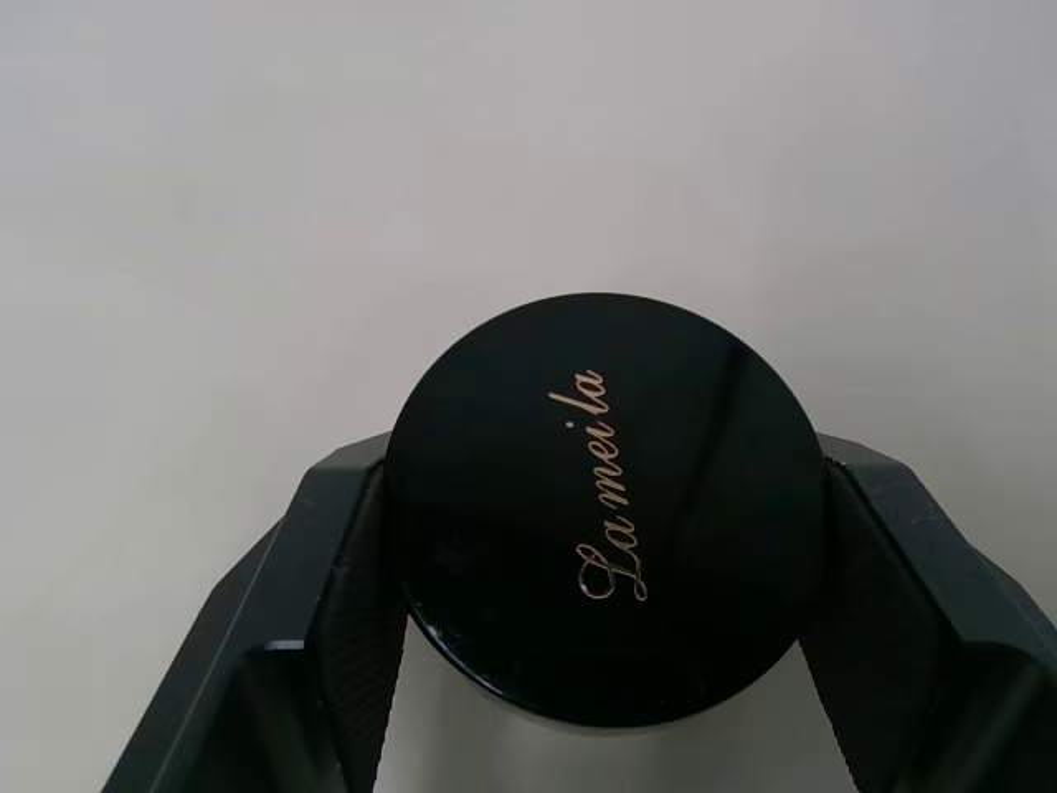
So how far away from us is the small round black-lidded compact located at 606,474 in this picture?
2.9 in
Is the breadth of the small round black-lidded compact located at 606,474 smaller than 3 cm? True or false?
false
